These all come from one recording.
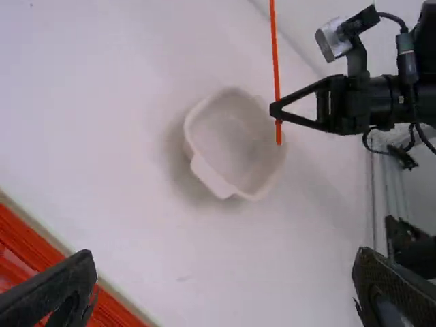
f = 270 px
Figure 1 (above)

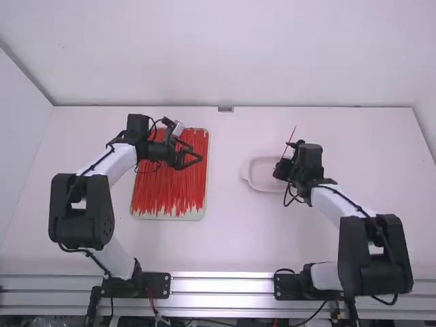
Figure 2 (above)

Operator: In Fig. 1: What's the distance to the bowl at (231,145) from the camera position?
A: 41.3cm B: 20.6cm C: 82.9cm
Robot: A
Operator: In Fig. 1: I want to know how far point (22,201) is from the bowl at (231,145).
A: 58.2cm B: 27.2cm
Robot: B
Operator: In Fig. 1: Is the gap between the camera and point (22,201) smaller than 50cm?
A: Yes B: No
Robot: A
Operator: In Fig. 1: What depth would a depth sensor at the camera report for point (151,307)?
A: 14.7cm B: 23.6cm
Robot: B
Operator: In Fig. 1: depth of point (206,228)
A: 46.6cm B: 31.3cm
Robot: B
